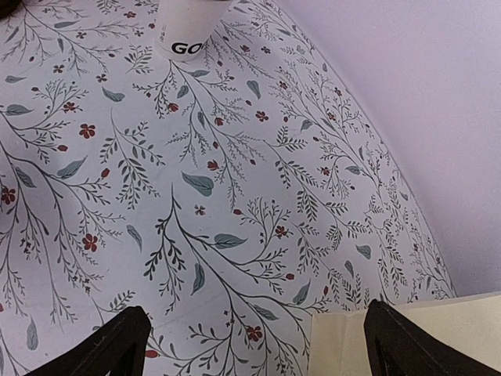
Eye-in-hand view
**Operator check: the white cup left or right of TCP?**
left

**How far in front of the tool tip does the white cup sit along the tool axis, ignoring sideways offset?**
8.8 in

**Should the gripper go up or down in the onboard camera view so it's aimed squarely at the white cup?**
up

